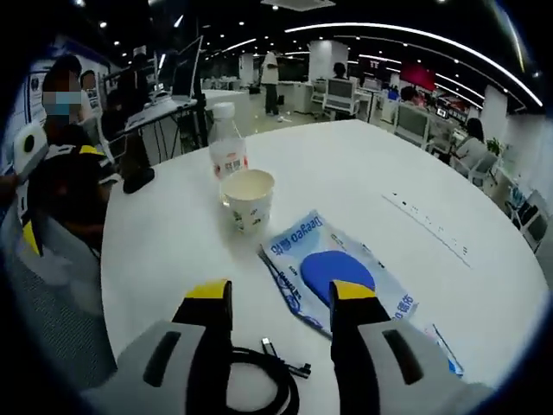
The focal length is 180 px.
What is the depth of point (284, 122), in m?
3.277
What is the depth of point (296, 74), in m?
4.786
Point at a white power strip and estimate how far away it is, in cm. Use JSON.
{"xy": [396, 201], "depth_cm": 35.5}
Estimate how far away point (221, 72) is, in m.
4.430
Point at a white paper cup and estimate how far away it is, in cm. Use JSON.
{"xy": [246, 189], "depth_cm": 26.1}
